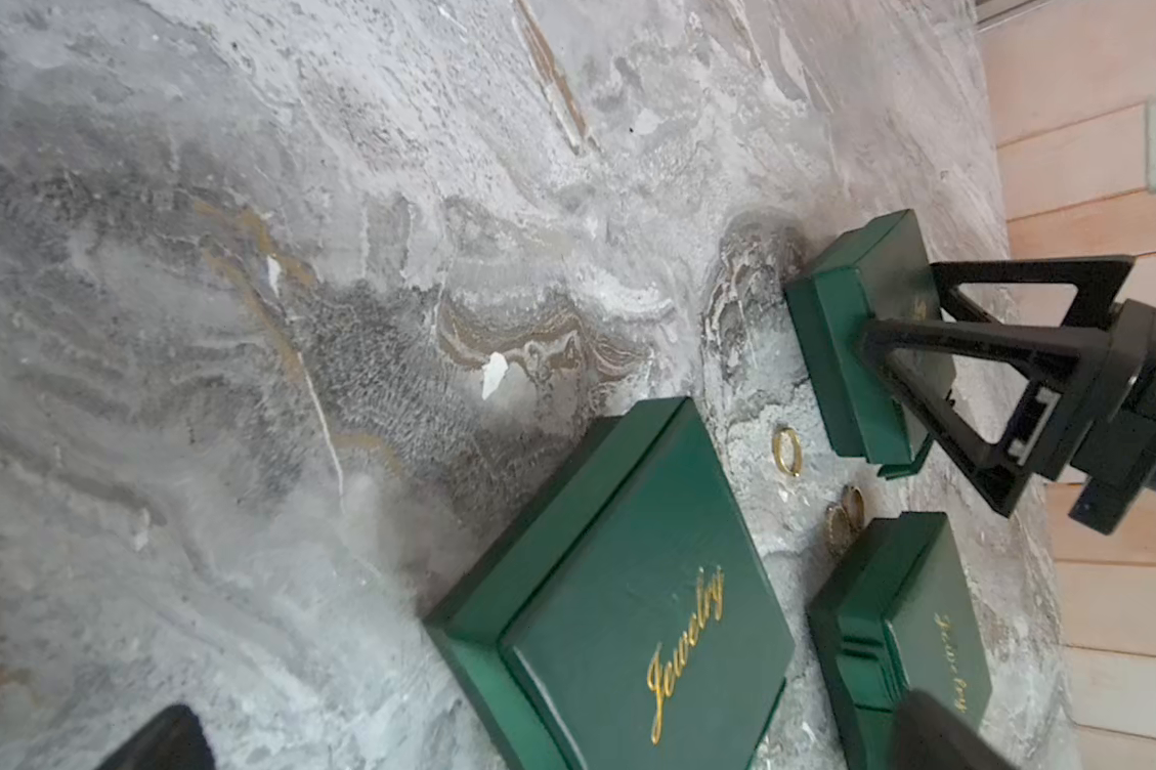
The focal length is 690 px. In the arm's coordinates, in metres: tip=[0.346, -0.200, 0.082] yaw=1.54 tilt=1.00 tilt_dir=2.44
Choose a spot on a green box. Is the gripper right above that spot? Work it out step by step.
Green box: at (609, 634)
Where the gripper would land: (324, 664)
Offset right in the image ≈ 0.049 m
Offset up in the image ≈ 0.005 m
Image right, in the arm's axes = (cos(yaw), sin(yaw)) = (cos(1.54), sin(1.54)) = (0.031, 1.000)
Image up, in the arm's axes = (-sin(yaw), cos(yaw)) = (-1.000, 0.031)
Move = offset right · image right + offset up · image up = 0.049 · (0.031, 1.000) + 0.005 · (-1.000, 0.031) = (-0.003, 0.049) m
Goal = tip + move = (0.346, -0.200) + (-0.003, 0.049) = (0.343, -0.151) m
Length of the move = √((-0.003)² + 0.049²) = 0.049 m
Lined up (within 0.02 m)? 0.049 ≥ 0.02, so no
